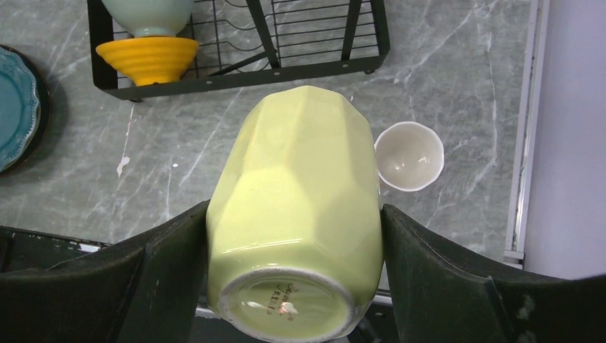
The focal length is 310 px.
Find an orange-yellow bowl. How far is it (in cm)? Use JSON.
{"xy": [152, 58], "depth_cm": 40.1}
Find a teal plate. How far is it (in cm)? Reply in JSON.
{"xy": [19, 103], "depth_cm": 45.4}
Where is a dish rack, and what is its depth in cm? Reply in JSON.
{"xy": [245, 44], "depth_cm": 49.0}
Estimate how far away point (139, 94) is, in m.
0.457
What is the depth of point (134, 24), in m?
0.418
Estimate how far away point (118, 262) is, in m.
0.076
